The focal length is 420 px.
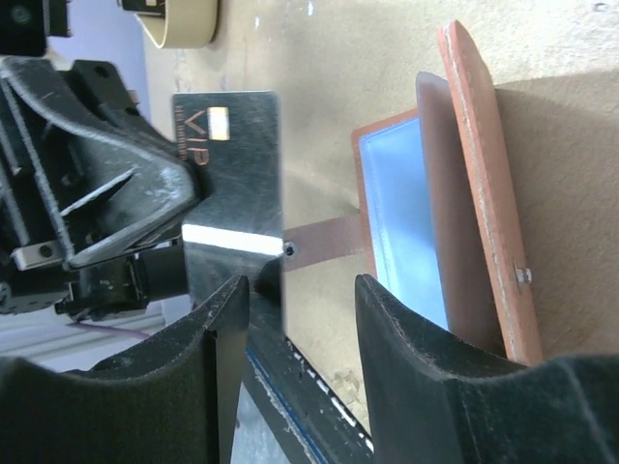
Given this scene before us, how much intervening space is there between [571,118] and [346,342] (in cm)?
17.4

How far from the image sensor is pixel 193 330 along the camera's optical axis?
0.304ft

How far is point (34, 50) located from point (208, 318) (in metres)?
0.21

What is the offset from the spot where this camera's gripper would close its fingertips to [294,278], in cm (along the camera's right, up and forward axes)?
(-0.8, -1.6, 15.5)

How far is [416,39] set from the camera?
169 mm

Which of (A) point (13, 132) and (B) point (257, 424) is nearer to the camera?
(A) point (13, 132)

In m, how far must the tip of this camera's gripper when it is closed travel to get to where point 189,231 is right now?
0.05

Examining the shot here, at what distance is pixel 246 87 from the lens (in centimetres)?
32.0

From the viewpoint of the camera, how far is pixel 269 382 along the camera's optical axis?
0.37m

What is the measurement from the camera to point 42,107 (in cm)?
18.1

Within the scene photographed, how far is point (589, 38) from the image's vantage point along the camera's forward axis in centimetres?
11.5

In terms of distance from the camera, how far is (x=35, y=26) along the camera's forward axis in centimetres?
21.8

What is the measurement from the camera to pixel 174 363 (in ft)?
0.23

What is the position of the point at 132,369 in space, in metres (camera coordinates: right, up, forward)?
(-0.028, -0.022, 0.066)

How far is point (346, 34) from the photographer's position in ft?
0.67

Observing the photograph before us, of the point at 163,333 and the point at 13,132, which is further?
the point at 13,132

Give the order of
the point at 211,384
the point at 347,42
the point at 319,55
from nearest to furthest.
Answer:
the point at 211,384, the point at 347,42, the point at 319,55

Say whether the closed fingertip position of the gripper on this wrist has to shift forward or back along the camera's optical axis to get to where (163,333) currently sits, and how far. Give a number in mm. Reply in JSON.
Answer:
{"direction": "back", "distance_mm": 57}

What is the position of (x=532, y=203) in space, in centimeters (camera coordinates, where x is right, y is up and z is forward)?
(7.3, 0.9, 13.7)

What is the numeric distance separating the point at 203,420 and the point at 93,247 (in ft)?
0.42

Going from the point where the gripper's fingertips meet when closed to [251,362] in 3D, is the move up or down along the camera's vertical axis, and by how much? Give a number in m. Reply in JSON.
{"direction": "down", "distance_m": 0.108}

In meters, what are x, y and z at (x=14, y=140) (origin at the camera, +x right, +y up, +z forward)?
(-0.135, 0.042, 0.189)

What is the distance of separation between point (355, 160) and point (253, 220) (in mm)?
79

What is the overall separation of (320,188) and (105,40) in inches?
22.18

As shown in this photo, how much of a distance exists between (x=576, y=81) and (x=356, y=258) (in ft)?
0.45

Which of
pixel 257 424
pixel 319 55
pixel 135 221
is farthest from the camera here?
pixel 257 424
